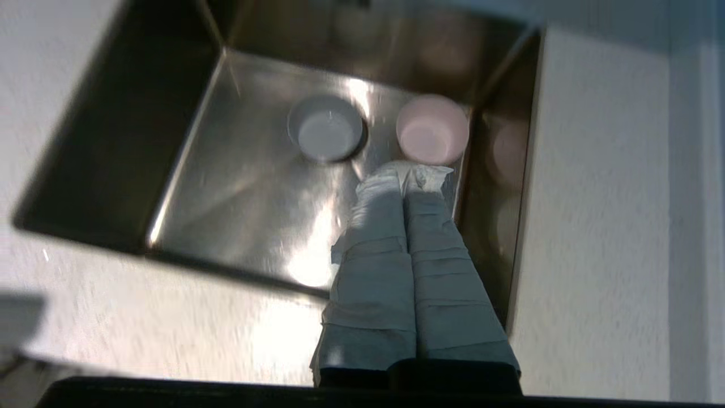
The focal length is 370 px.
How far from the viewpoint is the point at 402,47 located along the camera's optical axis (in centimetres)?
56.9

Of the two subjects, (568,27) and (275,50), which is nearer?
(568,27)

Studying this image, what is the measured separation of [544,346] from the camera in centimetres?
35.3

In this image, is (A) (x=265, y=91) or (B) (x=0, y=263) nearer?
(B) (x=0, y=263)

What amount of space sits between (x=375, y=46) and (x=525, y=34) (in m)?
0.224

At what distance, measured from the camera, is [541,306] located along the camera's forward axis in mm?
365

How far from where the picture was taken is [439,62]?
0.577m

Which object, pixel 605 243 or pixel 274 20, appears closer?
pixel 605 243

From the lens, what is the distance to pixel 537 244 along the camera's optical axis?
384 mm

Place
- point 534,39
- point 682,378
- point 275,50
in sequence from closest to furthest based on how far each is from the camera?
point 682,378 < point 534,39 < point 275,50

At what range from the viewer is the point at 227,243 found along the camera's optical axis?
593 millimetres

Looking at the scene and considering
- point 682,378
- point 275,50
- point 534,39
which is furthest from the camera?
point 275,50

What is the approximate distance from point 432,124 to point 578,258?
1.179 feet

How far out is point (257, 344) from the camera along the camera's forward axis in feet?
1.111

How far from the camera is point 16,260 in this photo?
350mm

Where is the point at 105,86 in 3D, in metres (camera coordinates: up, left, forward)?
(0.149, 0.325, 0.453)

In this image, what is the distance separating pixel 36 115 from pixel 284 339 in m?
0.372

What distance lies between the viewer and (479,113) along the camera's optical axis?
63.2 centimetres

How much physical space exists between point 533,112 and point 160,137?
0.549 m

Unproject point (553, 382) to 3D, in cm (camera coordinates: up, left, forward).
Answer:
(-16.8, -18.1, 34.4)

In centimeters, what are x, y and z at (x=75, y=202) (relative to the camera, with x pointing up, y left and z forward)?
(0.4, 35.4, 44.1)

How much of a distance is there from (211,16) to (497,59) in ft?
1.536

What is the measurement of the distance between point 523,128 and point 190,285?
41.3 cm
